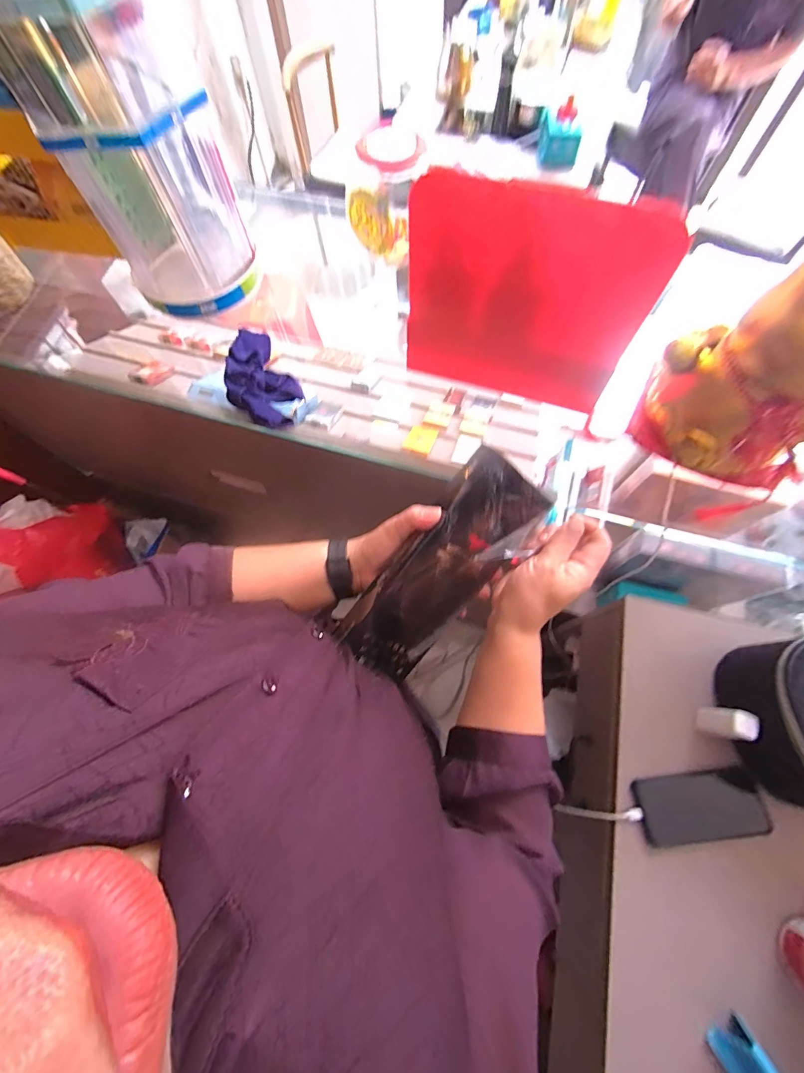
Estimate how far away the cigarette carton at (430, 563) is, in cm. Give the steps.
Endpoints: (522, 474), (370, 666)
Actual size ≈ 24.9 cm
Size in pixels = √((522 − 370)² + (666 − 474)²) = 245 px
Focal length ≈ 390 px
Distance = focal length × actual size / size in pixels = 390 × 24.9 / 245 = 39.6 cm
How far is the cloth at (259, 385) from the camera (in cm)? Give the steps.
Endpoints: (235, 337), (292, 425)
Actual size ≈ 15.4 cm
Size in pixels = √((292 − 235)² + (425 − 337)²) = 105 px
Distance = focal length × actual size / size in pixels = 390 × 15.4 / 105 = 57.2 cm
